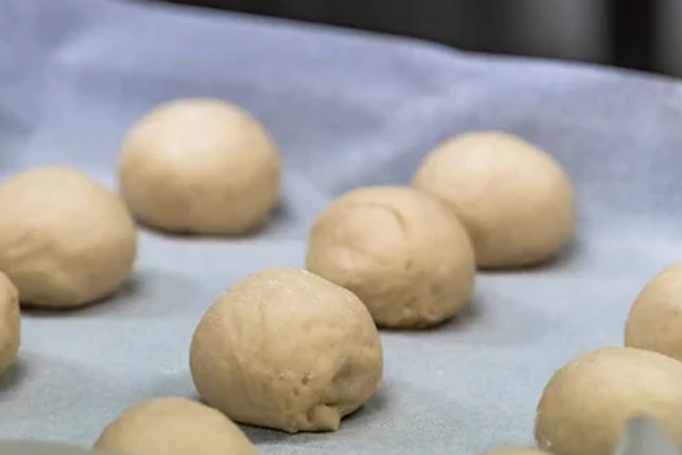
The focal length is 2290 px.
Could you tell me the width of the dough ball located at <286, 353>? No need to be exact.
roughly 58 mm
